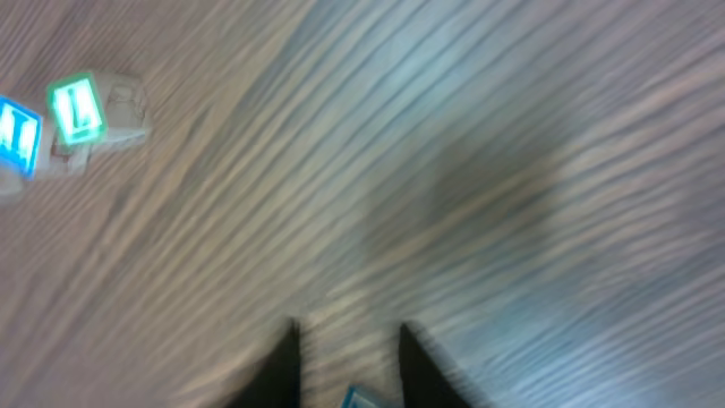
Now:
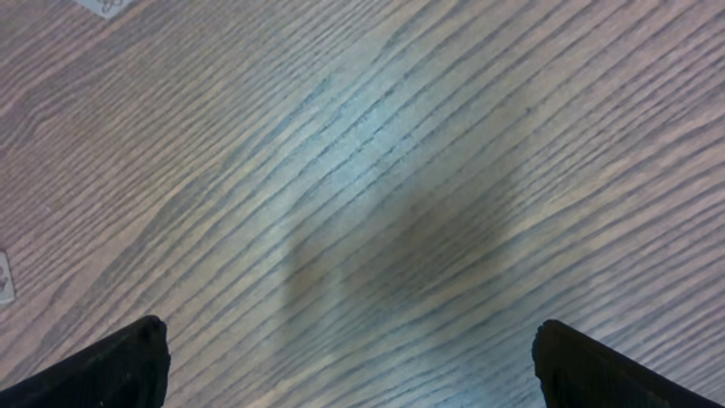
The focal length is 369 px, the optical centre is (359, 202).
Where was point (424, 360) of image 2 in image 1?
[635, 176]
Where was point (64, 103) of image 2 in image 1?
out of view
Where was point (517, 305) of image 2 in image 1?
out of view
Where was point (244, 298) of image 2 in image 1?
[406, 113]
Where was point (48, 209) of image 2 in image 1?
[177, 29]
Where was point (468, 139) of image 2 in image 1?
out of view
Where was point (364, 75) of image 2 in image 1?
out of view
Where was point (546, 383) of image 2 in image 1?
on the gripper
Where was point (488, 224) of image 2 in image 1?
out of view
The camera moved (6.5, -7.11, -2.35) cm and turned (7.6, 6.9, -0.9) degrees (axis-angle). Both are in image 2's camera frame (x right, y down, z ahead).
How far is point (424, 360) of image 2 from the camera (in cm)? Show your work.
In image 1: (635, 176)
Lens distortion: small
Corrected for the turn = (635, 176) rotated by (-7.6, -6.9, 0.9) degrees = (571, 229)
Shift in x = 571 - 424 = 147 px
Pixels from centre = 571 - 359 = 212 px
Depth = (focal length · move right - pixels from centre · move ahead) / shift = (369 · 6.5 - 212 · (-2.35)) / 147 = (2398.5 - (-498.2)) / 147 = 2896.7 / 147 = 19.7 cm
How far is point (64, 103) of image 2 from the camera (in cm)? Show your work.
In image 1: out of view, so can't triangulate
Depth by eye ≈ 20.9 cm
